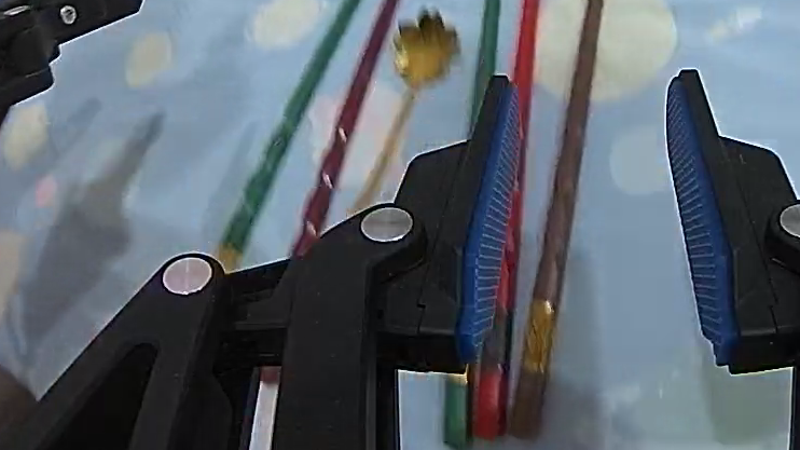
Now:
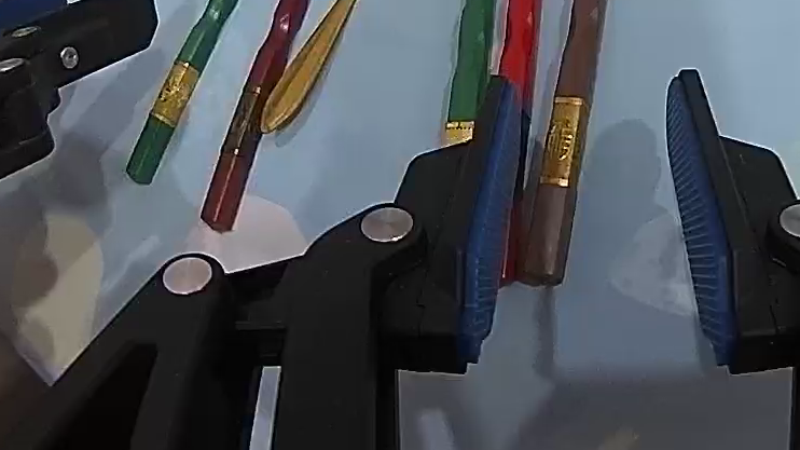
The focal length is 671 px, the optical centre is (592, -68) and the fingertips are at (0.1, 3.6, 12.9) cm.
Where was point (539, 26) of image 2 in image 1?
[519, 243]
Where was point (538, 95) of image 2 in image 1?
[519, 302]
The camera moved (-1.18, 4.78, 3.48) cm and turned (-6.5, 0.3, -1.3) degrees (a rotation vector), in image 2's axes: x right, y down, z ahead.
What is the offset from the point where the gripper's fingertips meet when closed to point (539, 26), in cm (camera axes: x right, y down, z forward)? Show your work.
In image 1: (519, 243)
Lens distortion: too large to triangulate
Depth by eye ≈ 15.9 cm
Right of the camera = (x − centre x) × depth / focal length = (539 − 592) × 15.9 / 671 = -1.3 cm
Down from the camera = (y − centre y) × depth / focal length = (26 − (-68)) × 15.9 / 671 = 2.2 cm
Offset = (right, down, depth) − fingertips = (-1.3, 2.2, 15.9) − (0.1, 3.6, 12.9) = (-1.4, -1.4, 3.0) cm
Would closing now pinch that exact spot? no
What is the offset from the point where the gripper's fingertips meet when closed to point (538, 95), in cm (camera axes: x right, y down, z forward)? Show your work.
In image 1: (519, 302)
Lens distortion: too large to triangulate
Depth by eye ≈ 14.8 cm
Right of the camera = (x − centre x) × depth / focal length = (538 − 592) × 14.8 / 671 = -1.2 cm
Down from the camera = (y − centre y) × depth / focal length = (95 − (-68)) × 14.8 / 671 = 3.6 cm
Offset = (right, down, depth) − fingertips = (-1.2, 3.6, 14.8) − (0.1, 3.6, 12.9) = (-1.3, 0.0, 1.9) cm
Would closing now pinch that exact spot? no
